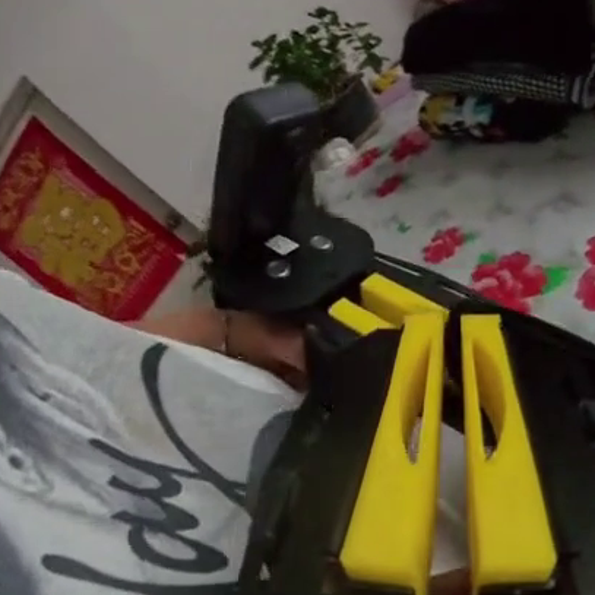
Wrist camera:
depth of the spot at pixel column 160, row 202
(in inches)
about 97.0 inches
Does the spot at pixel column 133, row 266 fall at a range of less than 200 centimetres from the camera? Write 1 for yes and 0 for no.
0
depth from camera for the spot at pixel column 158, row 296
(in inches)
about 110.8 inches
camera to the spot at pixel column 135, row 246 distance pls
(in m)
about 2.624 metres
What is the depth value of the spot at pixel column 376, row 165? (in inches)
about 50.1 inches
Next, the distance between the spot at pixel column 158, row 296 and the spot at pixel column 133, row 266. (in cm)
about 25.8 centimetres
